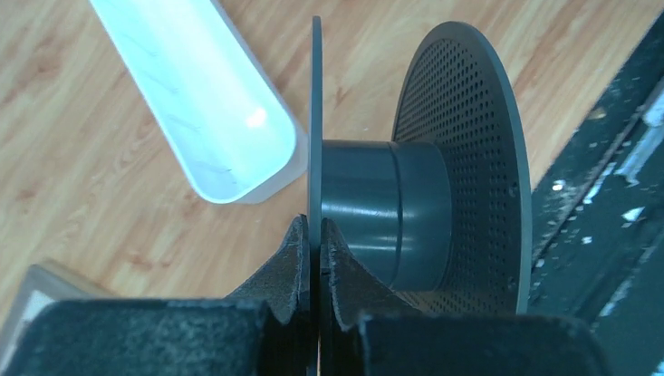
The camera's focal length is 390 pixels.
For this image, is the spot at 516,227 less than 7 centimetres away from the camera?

no

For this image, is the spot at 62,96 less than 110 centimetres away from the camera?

yes

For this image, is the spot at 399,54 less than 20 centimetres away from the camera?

no

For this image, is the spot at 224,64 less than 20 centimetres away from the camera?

no

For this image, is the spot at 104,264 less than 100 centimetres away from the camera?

yes

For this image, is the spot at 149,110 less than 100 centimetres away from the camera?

yes

